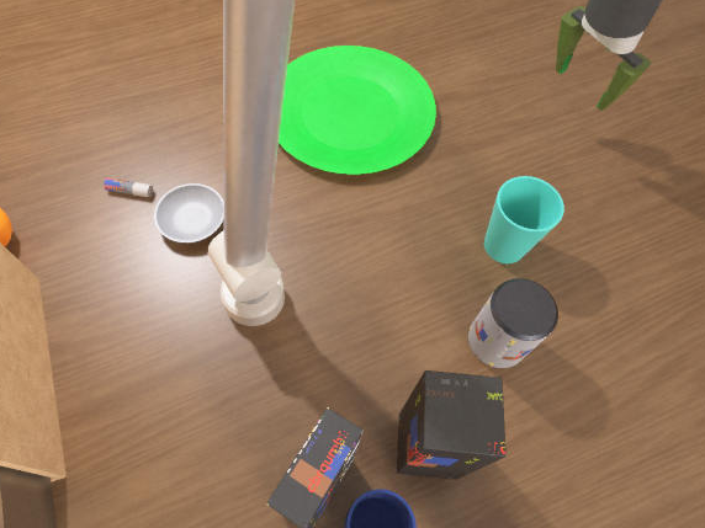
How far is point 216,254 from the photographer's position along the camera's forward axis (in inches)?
23.19

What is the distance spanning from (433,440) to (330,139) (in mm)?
515

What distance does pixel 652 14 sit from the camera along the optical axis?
0.61m

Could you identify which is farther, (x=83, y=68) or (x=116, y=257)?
(x=83, y=68)

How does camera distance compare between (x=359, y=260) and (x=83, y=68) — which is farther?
(x=83, y=68)

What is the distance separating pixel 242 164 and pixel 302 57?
1.667 ft

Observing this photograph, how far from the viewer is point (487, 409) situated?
45.7 centimetres

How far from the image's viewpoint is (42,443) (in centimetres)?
55.2

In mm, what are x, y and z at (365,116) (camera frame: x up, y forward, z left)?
(233, 844, -20)

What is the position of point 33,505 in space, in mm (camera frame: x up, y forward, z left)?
(-242, 521, 319)

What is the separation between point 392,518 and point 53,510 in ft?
1.20

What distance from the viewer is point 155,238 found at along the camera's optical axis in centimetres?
73.0

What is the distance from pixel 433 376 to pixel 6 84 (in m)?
0.83

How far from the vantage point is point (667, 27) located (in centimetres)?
97.8

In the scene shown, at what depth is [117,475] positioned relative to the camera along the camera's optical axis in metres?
0.59

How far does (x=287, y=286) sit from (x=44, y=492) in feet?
1.17

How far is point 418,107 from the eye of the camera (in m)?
0.85

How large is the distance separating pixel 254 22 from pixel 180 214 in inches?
17.89

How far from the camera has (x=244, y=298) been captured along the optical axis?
1.970 ft

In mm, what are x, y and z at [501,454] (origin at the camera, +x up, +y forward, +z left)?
(-157, 440, -122)
